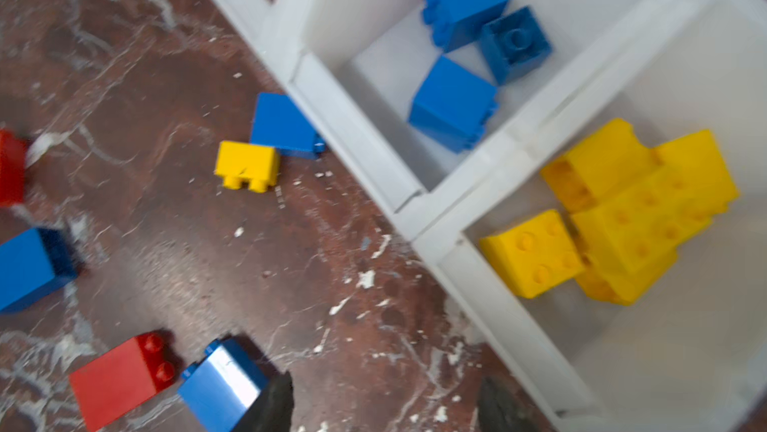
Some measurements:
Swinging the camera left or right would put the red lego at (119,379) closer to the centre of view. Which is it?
left
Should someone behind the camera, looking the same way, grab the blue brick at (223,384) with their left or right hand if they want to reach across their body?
right
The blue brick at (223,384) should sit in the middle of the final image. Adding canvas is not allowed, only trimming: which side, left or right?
right
